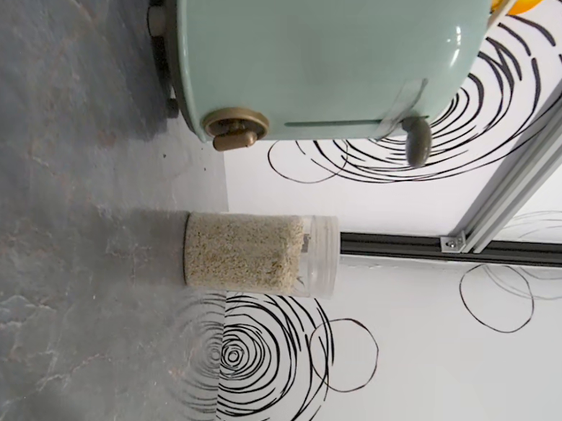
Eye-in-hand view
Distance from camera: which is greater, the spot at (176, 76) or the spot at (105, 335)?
the spot at (176, 76)
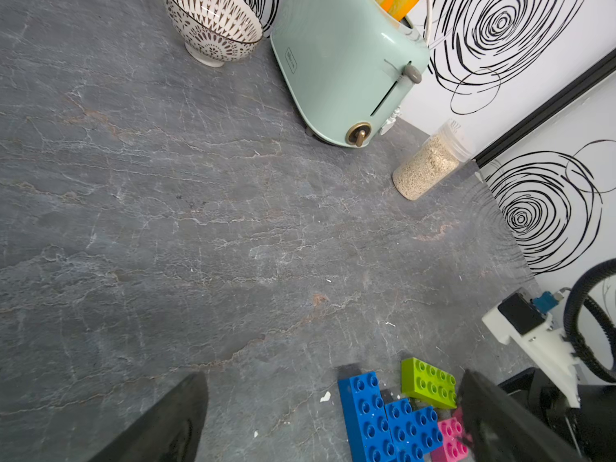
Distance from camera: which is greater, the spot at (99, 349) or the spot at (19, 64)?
the spot at (19, 64)
